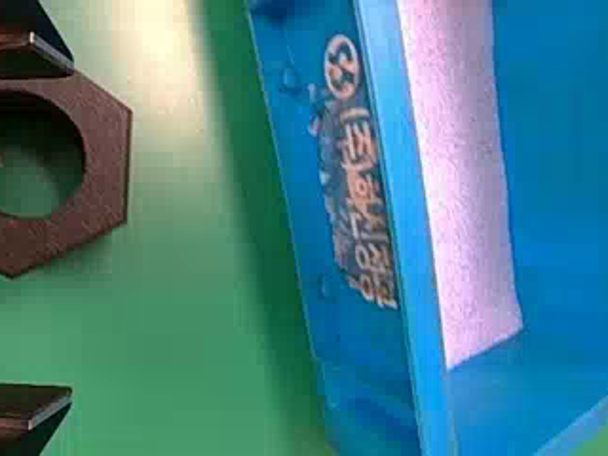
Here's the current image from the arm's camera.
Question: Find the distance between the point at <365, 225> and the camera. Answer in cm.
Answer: About 22.7 cm

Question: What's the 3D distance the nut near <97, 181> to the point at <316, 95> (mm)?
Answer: About 130 mm

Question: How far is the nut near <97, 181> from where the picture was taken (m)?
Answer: About 0.168 m

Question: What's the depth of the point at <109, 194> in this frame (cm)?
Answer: About 17.1 cm

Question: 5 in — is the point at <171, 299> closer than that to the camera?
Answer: Nope

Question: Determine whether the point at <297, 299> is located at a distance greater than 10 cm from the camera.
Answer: Yep

